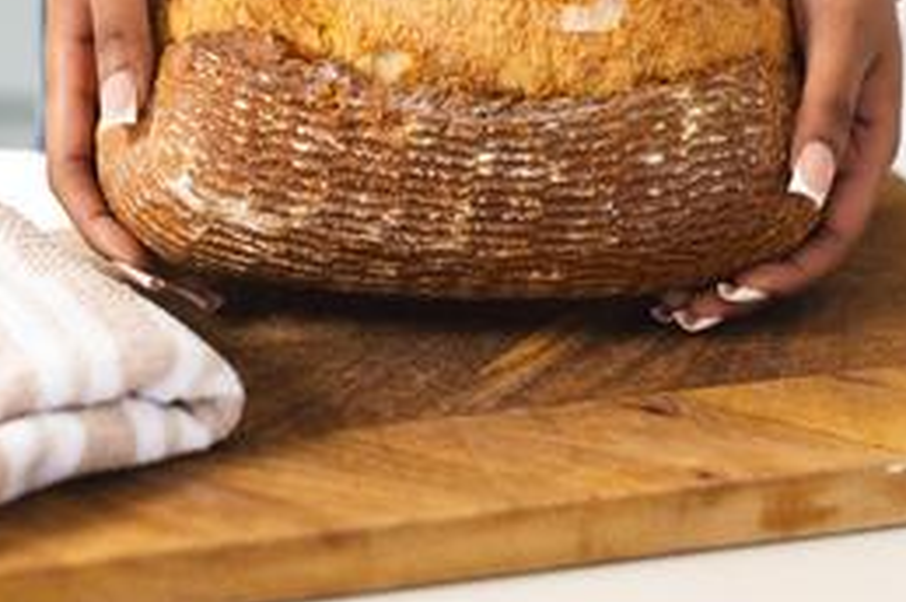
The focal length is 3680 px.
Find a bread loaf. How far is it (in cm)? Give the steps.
Pixel: (463, 96)
Opposite edges: (99, 131), (792, 103)
Size in the image = sqrt((792 - 99)^2 + (131 - 103)^2) = 694 px
Physical size ≈ 25.0 cm
Distance from the camera = focal length * physical size / size in the image = 3680 * 25.0 / 694 = 132.6 cm
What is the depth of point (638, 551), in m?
1.21
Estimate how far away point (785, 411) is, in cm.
128.0
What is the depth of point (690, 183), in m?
1.33
